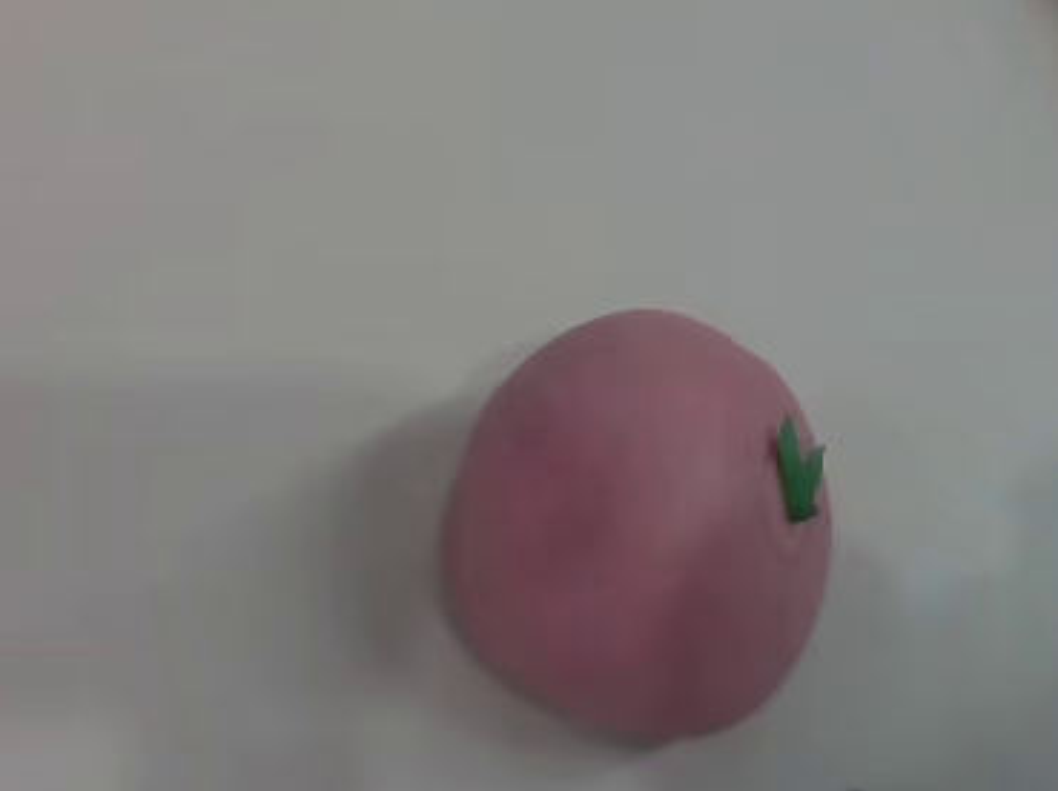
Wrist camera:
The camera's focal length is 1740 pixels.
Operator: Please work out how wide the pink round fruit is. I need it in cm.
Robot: around 5.9 cm
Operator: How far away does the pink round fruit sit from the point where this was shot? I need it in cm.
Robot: around 23.7 cm
